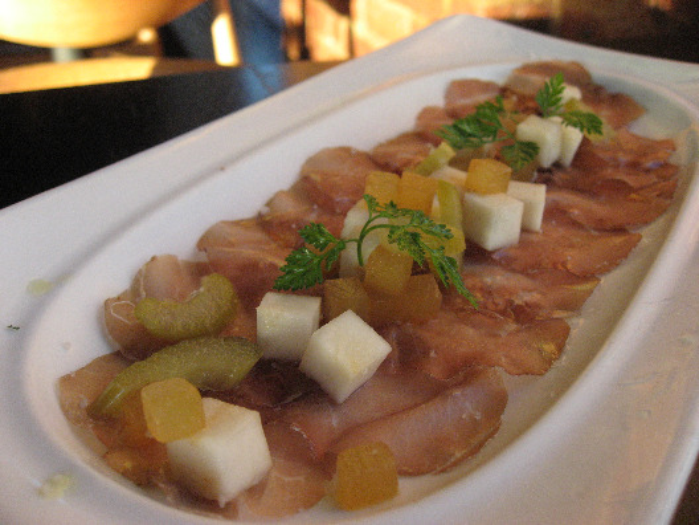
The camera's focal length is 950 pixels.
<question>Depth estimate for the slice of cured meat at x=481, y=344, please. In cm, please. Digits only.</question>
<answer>17.6</answer>
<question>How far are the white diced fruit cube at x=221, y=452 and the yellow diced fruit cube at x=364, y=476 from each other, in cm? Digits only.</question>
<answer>2.2</answer>
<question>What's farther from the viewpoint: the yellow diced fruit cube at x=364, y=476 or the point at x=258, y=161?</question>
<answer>point at x=258, y=161</answer>
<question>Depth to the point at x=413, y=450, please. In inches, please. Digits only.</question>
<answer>6.2</answer>
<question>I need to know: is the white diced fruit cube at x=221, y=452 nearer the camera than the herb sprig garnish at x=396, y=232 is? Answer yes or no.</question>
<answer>Yes.</answer>
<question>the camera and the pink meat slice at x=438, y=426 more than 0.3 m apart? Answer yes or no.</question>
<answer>No.</answer>
